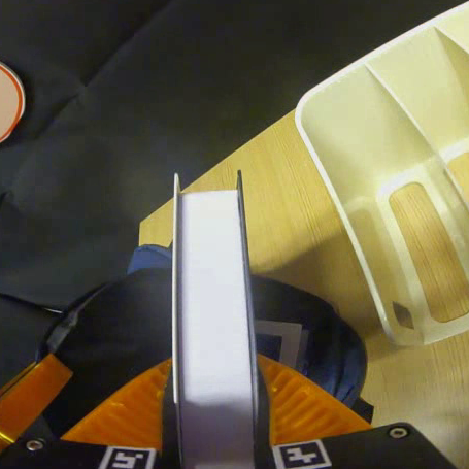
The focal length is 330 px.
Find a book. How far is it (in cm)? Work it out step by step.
Position in the image: (212, 324)
Edges: (171, 340), (255, 337)
Apparent size = √((255 − 171)² + (340 − 337)²) = 84 px
Real size ≈ 3.3 cm
Distance = focal length × real size / apparent size = 330 × 3.3 / 84 = 13.0 cm
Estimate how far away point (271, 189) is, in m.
0.546
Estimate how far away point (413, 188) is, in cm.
34.4
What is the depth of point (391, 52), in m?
0.220
